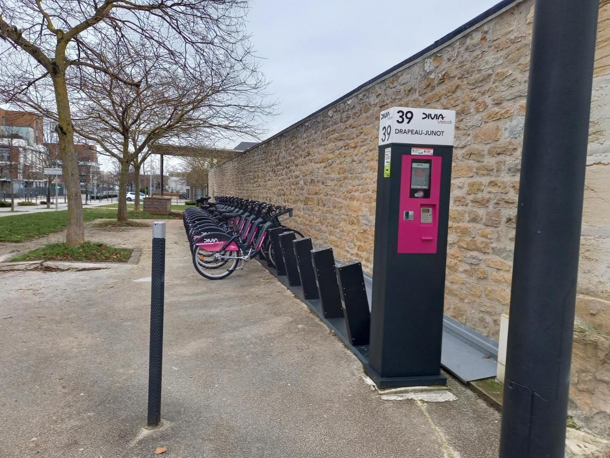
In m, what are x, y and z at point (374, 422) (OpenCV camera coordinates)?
(0.44, 1.21, 2.83)

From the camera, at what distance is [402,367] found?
10.8ft

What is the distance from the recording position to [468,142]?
168 inches

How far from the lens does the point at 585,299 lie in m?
2.50

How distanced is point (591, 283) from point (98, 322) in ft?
14.8

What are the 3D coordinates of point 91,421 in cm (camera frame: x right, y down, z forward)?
(-131, 119, 280)

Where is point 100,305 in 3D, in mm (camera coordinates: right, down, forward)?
(-2497, 930, 5561)

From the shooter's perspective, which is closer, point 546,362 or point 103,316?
point 546,362

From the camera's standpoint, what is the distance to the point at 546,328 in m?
1.67

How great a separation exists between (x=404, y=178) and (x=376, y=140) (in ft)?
9.81

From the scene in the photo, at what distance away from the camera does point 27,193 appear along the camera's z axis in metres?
44.5

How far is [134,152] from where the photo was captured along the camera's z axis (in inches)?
694

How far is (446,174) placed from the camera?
319 centimetres

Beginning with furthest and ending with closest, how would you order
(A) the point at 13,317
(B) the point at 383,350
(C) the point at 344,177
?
(C) the point at 344,177 > (A) the point at 13,317 > (B) the point at 383,350

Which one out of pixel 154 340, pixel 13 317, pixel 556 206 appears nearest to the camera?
pixel 556 206

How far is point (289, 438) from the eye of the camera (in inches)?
104

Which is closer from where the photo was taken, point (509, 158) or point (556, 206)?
point (556, 206)

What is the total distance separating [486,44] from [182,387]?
151 inches

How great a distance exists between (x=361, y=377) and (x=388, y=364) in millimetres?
317

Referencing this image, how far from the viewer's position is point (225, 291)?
253 inches

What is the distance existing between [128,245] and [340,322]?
26.3 ft

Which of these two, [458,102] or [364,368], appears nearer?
[364,368]

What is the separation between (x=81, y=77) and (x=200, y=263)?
5.50 meters
